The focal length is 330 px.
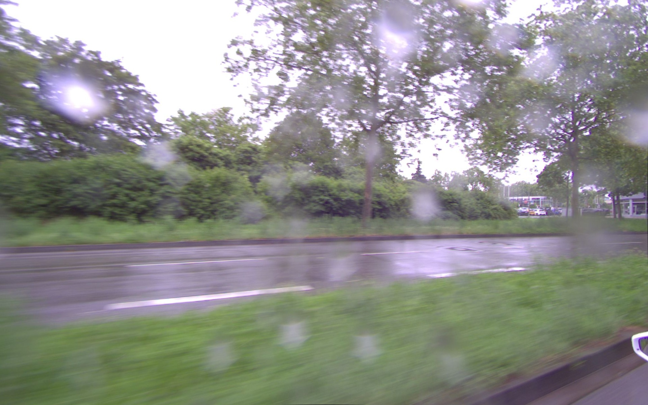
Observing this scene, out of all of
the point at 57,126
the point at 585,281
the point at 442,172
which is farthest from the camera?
the point at 442,172

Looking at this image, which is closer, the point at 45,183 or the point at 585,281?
the point at 585,281

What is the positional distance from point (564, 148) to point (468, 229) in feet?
50.0

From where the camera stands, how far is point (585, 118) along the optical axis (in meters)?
20.1

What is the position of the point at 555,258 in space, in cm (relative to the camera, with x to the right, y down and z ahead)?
(469, 105, 680)

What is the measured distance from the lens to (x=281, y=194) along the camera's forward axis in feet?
76.8

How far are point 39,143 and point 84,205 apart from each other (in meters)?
6.98

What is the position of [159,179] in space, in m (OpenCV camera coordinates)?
(-9.39, -1.36, 18.74)

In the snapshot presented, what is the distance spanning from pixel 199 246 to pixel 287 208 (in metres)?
12.1

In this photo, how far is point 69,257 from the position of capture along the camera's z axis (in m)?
9.59

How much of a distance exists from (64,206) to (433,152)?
1902 cm

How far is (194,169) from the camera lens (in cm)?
2309

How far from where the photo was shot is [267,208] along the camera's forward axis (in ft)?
75.5

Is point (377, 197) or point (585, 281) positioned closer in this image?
point (585, 281)

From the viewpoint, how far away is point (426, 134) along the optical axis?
17.7 meters

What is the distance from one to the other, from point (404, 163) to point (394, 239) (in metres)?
8.78

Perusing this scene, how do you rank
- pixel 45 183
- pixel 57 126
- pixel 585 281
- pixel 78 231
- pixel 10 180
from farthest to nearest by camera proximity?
1. pixel 57 126
2. pixel 45 183
3. pixel 10 180
4. pixel 78 231
5. pixel 585 281

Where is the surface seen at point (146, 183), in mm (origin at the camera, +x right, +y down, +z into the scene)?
(-9769, -1105, 18001)

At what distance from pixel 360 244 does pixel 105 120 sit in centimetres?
2469

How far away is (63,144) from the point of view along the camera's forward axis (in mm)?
20228

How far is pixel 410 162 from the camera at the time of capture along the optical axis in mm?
21285

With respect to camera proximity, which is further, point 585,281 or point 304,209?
point 304,209

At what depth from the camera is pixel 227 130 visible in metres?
32.3
